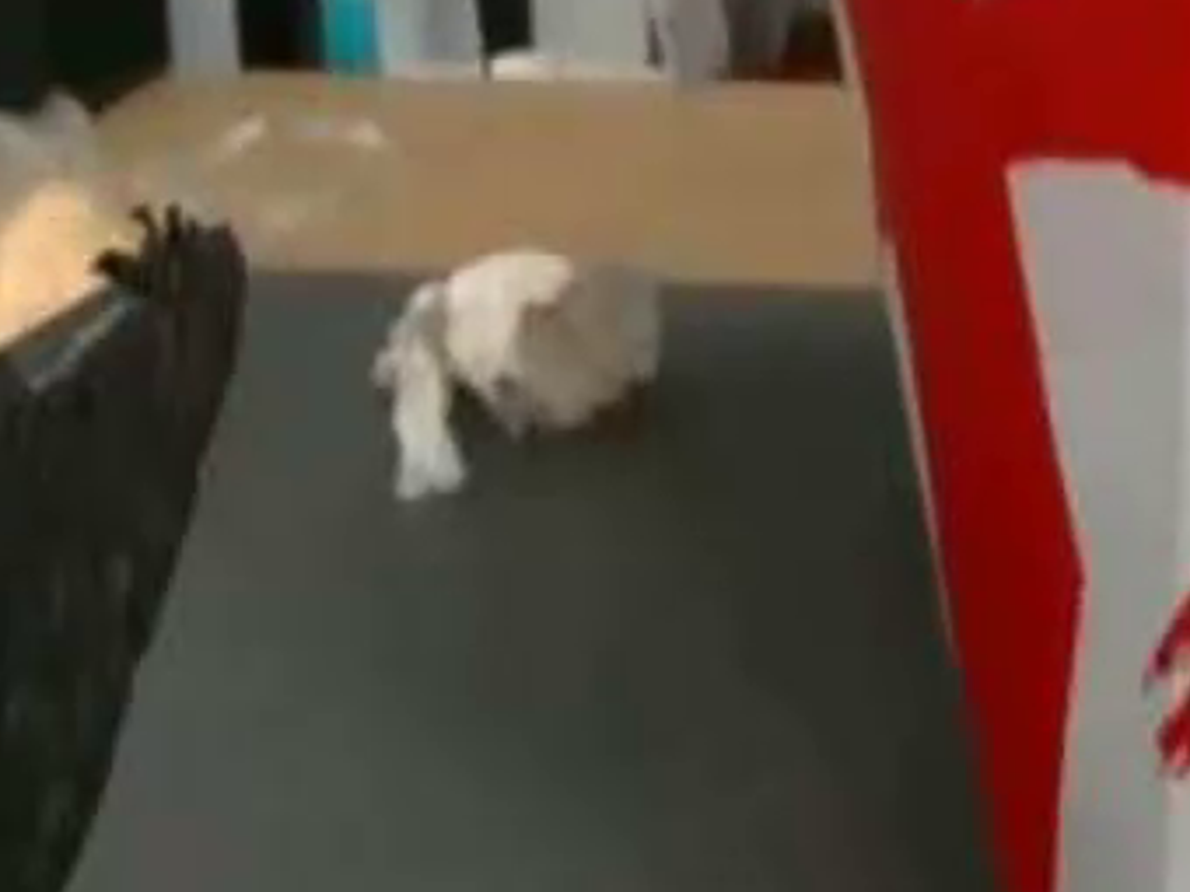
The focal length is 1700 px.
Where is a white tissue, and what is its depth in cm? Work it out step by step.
Pixel: (551, 341)
Opposite edges: (393, 410), (648, 279)
Apparent size = √((648 − 393)² + (410 − 279)²) = 287 px
True size ≈ 8.0 cm
Distance from the camera = focal length × true size ÷ apparent size = 1700 × 8.0 ÷ 287 = 47.4 cm
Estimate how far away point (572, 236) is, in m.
0.660
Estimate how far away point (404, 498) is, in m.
0.479
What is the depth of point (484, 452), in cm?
50.1
